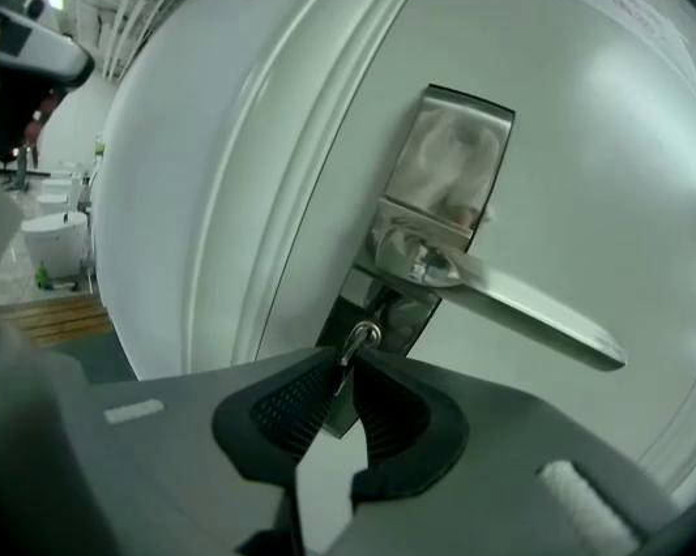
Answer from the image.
- How far does the camera sit from the lock plate at pixel (453, 169)? In millimetres, please. Roughly is fine. Answer in a sentence.
- That's 105 mm.
- How far does the camera sit from point (193, 107)? In millimetres, please. Roughly is fine. Answer in a sentence.
- That's 198 mm.
- How far does the camera sit from the key at pixel (359, 339)? In millimetres, please. Roughly is fine. Answer in a sentence.
- That's 152 mm.
- How far does the camera sit from point (248, 326)? In millimetres, please. Roughly is fine. Answer in a sentence.
- That's 199 mm.
- How far does the camera sit from point (398, 80)? In millimetres, please. Roughly is fine. Answer in a sentence.
- That's 104 mm.
